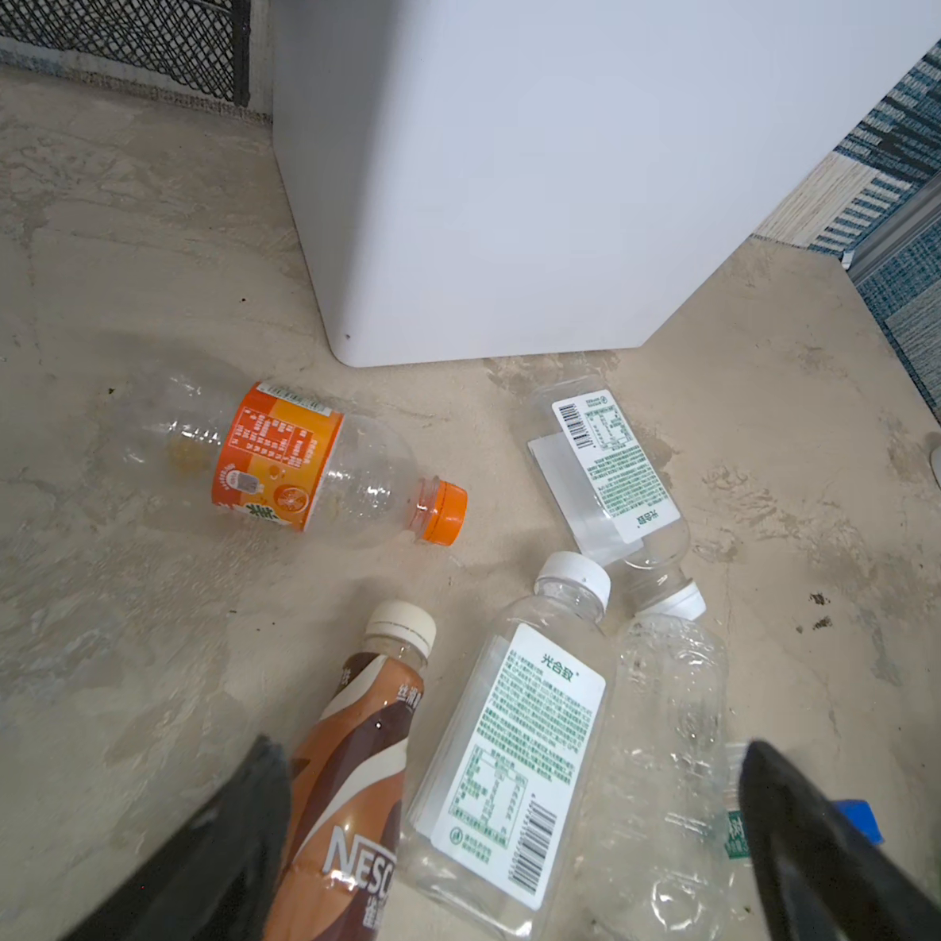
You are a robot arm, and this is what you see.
In pixel coordinates where y counts downward from the top row, which of the orange cap seen at (452, 498) or the brown bottle seen at (351, 759) has the larger y value?

The brown bottle

With respect to the brown bottle seen at (351, 759), does a rightward slide of the gripper in the camera image move it toward it or away from it?

Away from it

Would shifting the gripper slightly rightward, as seen by the camera, bring it nearer to the brown bottle seen at (351, 759)?

No

